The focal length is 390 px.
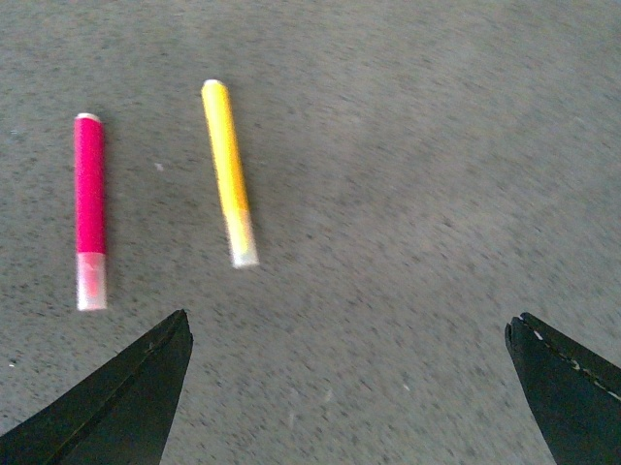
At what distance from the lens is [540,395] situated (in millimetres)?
86

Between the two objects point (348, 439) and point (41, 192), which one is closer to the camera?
point (348, 439)

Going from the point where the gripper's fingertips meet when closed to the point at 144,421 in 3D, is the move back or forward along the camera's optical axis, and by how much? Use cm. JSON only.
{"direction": "back", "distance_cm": 2.2}

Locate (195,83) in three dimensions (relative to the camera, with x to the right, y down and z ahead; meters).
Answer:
(-0.084, -0.112, 0.279)

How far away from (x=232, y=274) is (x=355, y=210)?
90mm

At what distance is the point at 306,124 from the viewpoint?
271 mm

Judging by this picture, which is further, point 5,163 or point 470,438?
point 5,163

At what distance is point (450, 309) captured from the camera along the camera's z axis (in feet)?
0.798

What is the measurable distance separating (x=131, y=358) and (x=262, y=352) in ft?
0.543

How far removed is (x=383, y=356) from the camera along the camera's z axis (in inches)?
9.32

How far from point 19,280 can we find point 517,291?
1.049ft

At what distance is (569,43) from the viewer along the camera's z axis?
11.33 inches

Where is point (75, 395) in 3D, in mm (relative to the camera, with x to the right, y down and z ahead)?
(-42, 28, 68)

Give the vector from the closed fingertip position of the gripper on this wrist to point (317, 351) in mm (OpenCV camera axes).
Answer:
(-4, 48, 137)

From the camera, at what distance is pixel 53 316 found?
24.1 centimetres

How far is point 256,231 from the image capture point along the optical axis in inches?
9.98

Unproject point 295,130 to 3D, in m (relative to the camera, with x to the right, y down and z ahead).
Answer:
(-0.011, -0.075, 0.270)

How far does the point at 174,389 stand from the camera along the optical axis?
0.297ft

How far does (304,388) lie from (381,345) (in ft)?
0.177

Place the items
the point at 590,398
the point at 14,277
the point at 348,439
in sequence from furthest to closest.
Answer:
the point at 14,277 > the point at 348,439 > the point at 590,398

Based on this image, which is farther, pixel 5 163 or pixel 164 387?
pixel 5 163

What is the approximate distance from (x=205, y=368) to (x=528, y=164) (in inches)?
9.97

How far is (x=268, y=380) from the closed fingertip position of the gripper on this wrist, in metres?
0.151

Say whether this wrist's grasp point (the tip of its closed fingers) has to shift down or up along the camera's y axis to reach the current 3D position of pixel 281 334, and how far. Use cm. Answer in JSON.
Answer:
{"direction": "down", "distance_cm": 3.8}

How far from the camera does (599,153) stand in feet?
0.880

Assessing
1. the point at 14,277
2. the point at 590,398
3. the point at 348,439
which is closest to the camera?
the point at 590,398

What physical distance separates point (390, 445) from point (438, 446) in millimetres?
28
